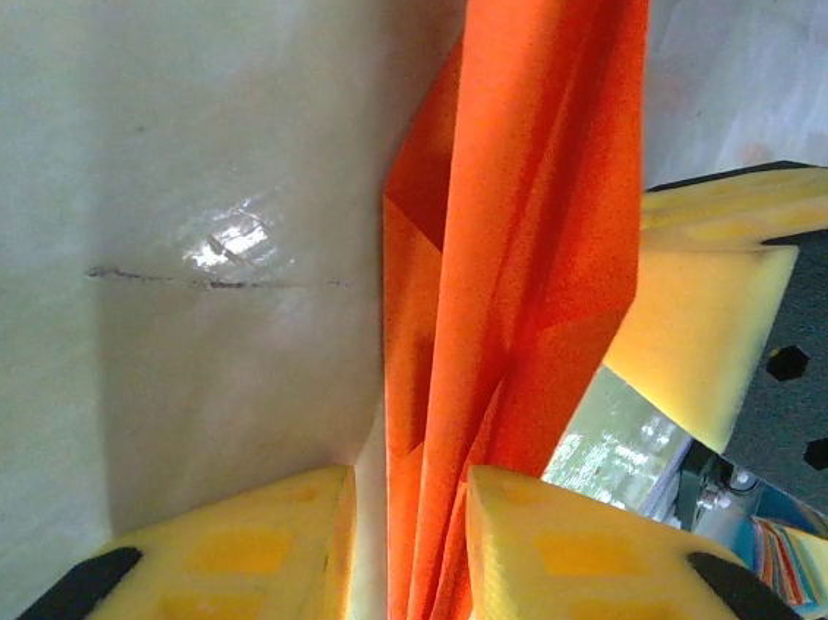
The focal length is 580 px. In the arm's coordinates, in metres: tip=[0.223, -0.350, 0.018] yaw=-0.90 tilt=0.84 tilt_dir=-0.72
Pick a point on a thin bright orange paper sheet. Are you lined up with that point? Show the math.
Thin bright orange paper sheet: pixel (512, 193)
Going straight down, the gripper lands at: (410, 457)
Offset right in the image ≈ 0.013 m
Offset up in the image ≈ 0.043 m
Image right, in the arm's axes = (cos(yaw), sin(yaw)) = (cos(-0.90), sin(-0.90)) = (0.622, -0.783)
Image up, in the arm's axes = (-sin(yaw), cos(yaw)) = (0.783, 0.622)
Move = offset right × image right + offset up × image up = 0.013 × (0.622, -0.783) + 0.043 × (0.783, 0.622) = (0.042, 0.017) m
Goal = tip + move = (0.223, -0.350) + (0.042, 0.017) = (0.265, -0.333) m
Distance to move = √(0.042² + 0.017²) = 0.045 m
Lined up (within 0.02 m)? 0.045 ≥ 0.02, so no
